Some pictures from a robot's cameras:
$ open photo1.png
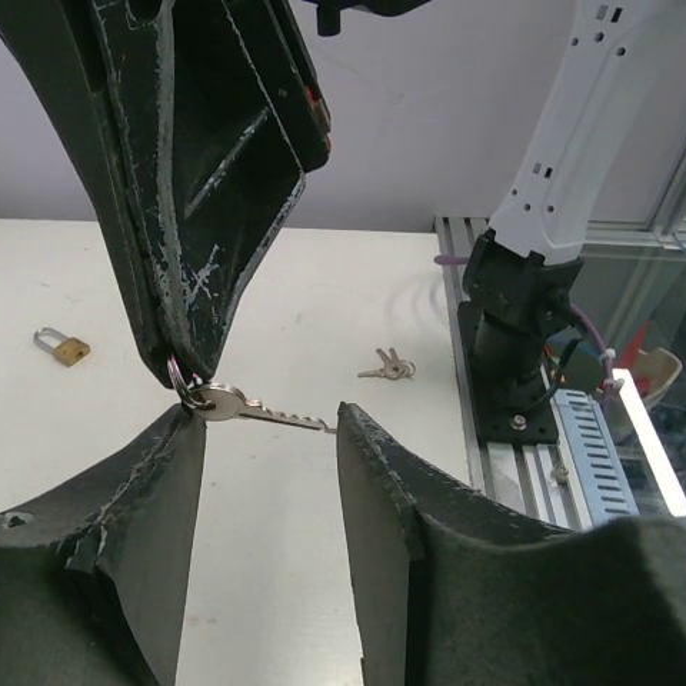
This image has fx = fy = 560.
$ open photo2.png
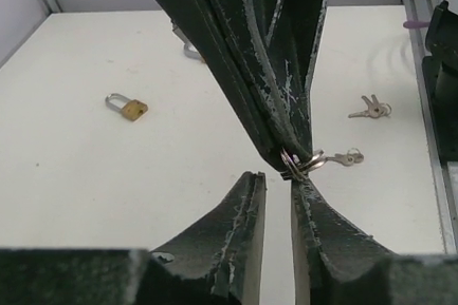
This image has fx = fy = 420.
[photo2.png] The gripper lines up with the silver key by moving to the right.
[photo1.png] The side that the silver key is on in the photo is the left.
